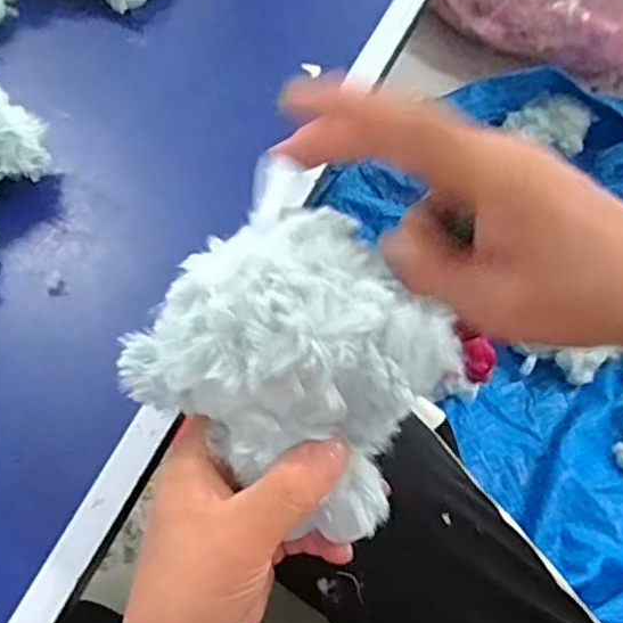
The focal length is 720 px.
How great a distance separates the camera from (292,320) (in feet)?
0.85

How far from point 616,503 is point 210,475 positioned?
2.595 feet

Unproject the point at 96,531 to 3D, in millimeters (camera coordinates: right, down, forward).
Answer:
(-106, 108, 334)

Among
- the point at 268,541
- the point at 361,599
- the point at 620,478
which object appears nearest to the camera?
the point at 268,541

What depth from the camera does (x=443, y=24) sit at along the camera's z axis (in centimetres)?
133.2

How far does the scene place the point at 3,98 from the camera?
422 mm

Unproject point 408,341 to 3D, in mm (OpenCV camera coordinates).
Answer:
(35, 12, 267)

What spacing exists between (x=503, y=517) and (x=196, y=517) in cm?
25.1

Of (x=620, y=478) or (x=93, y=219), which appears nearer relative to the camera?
(x=93, y=219)

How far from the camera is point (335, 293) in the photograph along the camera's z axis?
0.858 feet

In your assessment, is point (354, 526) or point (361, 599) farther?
point (361, 599)

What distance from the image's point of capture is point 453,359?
27.2 centimetres

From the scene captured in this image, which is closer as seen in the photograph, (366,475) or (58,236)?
(366,475)

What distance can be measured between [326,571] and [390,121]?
28.1cm

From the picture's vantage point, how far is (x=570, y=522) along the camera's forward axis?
2.926 ft

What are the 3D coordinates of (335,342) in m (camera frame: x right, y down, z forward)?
(0.008, 0.012, 0.259)

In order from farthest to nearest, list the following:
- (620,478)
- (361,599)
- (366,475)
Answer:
(620,478), (361,599), (366,475)

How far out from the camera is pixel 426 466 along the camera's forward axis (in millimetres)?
423

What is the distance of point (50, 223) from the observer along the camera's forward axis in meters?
0.43

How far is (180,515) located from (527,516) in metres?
0.73

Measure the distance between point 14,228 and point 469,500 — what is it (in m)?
0.32

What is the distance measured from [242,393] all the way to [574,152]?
1070mm

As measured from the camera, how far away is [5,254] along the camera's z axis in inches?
16.40
